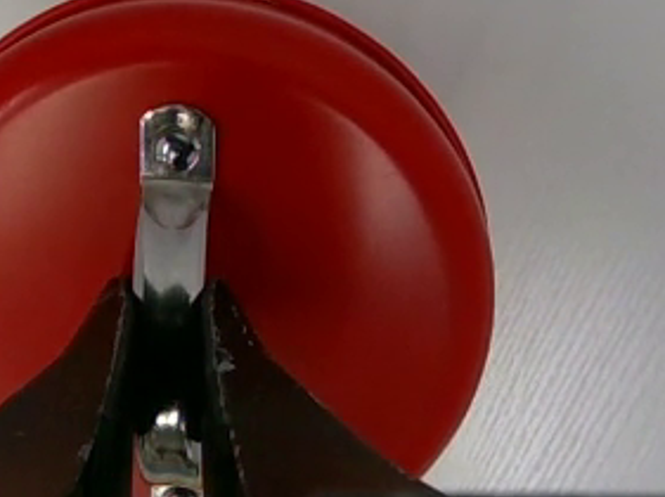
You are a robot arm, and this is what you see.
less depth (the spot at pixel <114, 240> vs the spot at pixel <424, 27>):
The spot at pixel <114, 240>
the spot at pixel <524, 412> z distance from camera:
13.3 in
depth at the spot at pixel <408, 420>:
6.8 in
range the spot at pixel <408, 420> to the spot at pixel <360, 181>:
1.8 in
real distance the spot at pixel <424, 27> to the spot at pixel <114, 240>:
7.4 in
